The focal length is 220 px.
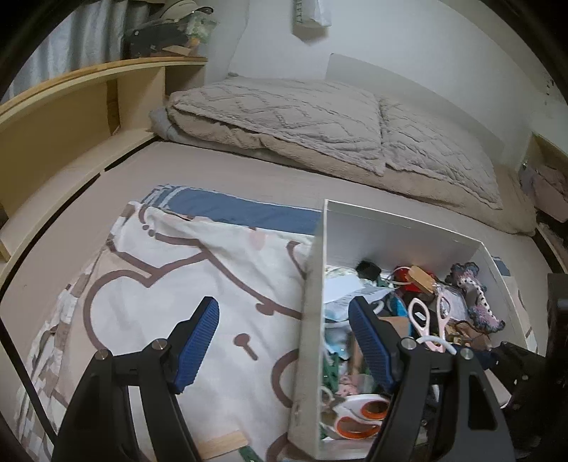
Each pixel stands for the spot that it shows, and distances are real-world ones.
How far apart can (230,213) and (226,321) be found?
20.1cm

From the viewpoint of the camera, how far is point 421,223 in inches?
10.30

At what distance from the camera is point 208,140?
58.1 centimetres

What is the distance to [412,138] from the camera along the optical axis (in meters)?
0.579

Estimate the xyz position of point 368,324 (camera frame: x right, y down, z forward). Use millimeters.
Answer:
(39, 36, 88)

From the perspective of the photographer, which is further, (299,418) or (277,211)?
(277,211)

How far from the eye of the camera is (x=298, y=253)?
336mm

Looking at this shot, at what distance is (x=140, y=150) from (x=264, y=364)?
688 millimetres

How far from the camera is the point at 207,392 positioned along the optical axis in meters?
0.180

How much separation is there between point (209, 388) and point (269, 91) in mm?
779

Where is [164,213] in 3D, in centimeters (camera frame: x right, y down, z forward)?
(-19.3, -5.1, 31.9)

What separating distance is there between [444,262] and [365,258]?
15.1cm

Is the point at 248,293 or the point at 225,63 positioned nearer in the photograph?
the point at 248,293

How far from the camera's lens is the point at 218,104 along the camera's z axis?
550 millimetres

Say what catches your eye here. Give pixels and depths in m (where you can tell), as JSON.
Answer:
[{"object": "bed", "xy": [248, 170], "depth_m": 0.547}, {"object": "beige blanket", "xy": [319, 120], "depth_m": 0.577}, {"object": "wooden shelf", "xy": [71, 106]}, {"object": "white wall", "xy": [408, 38]}]

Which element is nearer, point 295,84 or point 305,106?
point 305,106

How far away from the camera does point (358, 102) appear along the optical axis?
62.9cm

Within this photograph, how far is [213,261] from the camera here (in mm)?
298
